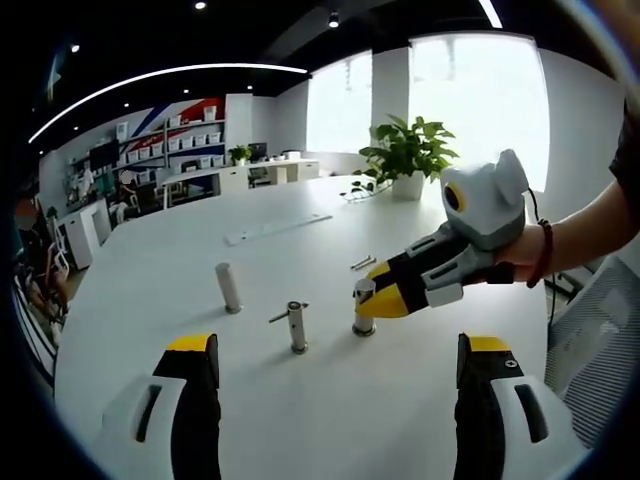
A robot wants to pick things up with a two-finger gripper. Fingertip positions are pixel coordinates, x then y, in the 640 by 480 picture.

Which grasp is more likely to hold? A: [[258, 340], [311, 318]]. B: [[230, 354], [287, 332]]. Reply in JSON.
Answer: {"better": "A", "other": "finger_hits_object"}

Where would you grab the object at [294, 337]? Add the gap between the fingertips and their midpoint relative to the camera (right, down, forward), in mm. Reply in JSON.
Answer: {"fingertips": [[262, 333], [314, 328]], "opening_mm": 51, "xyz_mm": [-42, 83, 186]}

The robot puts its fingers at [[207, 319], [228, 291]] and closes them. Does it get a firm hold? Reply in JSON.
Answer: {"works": false, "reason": "finger_hits_object"}

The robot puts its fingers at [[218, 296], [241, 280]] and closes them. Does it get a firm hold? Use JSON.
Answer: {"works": true}

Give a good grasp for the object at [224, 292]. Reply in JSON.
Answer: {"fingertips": [[213, 291], [243, 282]]}

